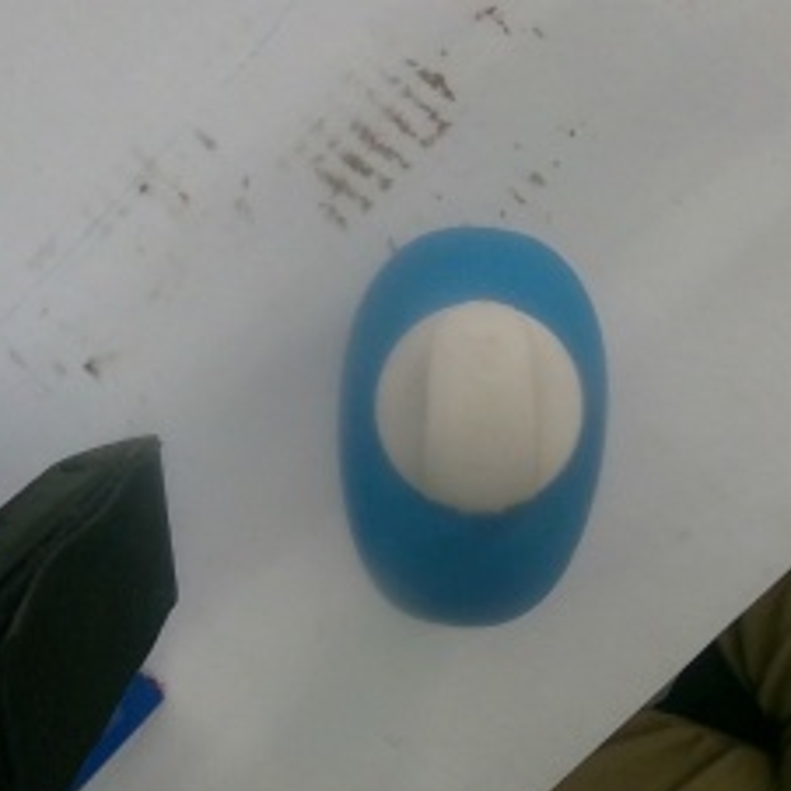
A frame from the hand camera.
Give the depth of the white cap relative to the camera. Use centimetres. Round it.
around 11 centimetres
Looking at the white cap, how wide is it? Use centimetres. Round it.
around 3 centimetres
